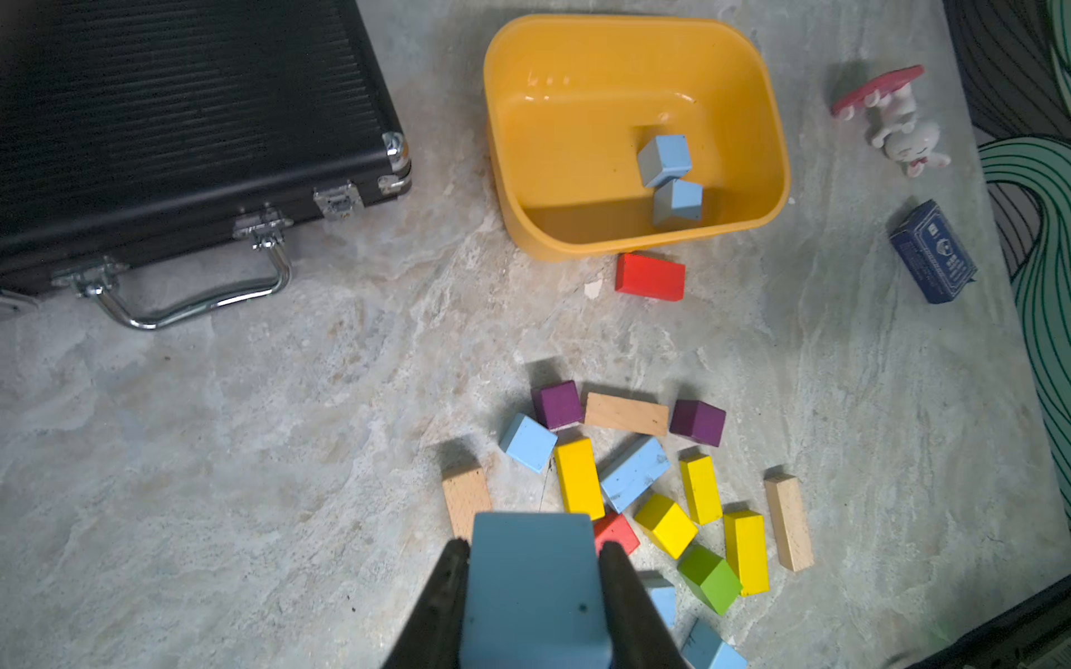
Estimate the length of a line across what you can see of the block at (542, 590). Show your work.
Actual span ≈ 2.8 cm
Opposite edges: (467, 590), (601, 590)
Apparent span = 601 - 467 = 134 px
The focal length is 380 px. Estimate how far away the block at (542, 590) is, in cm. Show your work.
Distance = focal length × actual span / apparent span = 380 × 2.8 / 134 = 7.9 cm
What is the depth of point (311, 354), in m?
0.273
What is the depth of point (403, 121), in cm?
30.4
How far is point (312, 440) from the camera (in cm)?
26.8
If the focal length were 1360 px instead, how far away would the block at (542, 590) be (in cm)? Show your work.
Distance = focal length × actual span / apparent span = 1360 × 2.8 / 134 = 28.4 cm
